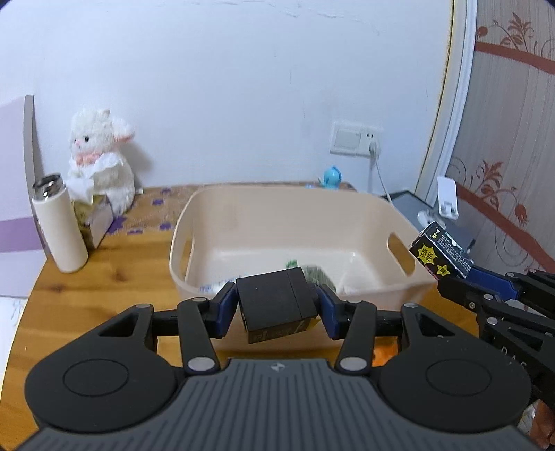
the wooden bench @ (x=104, y=281) or the tissue box @ (x=95, y=218) in front ... wooden bench
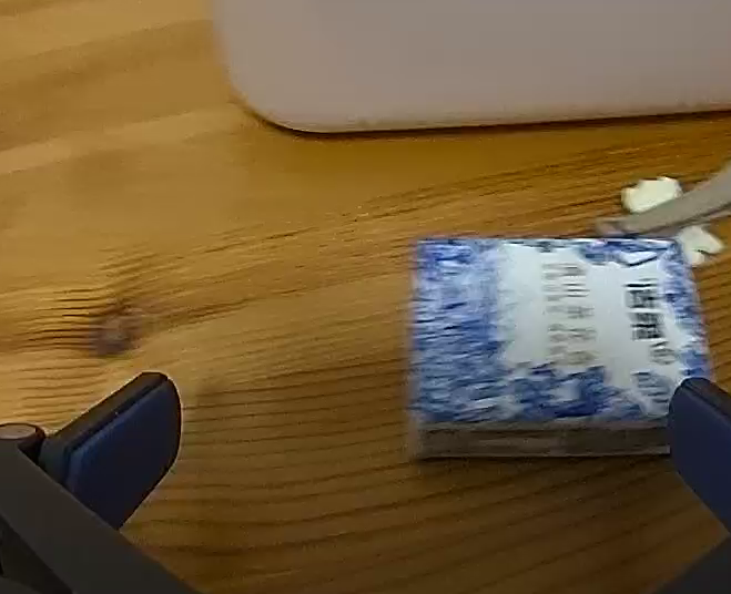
the grey hair clip @ (x=699, y=206) or the blue-white box @ (x=555, y=338) in front ... blue-white box
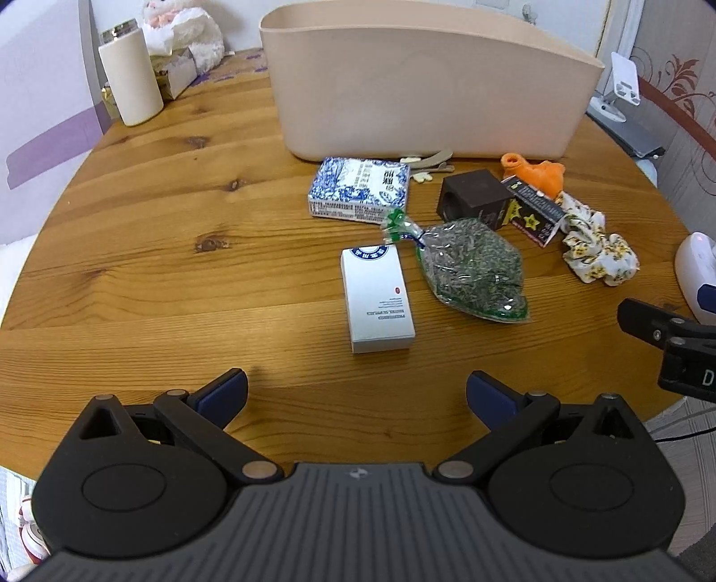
the point at (x=251, y=37) or the point at (x=299, y=291) in front ... point at (x=299, y=291)
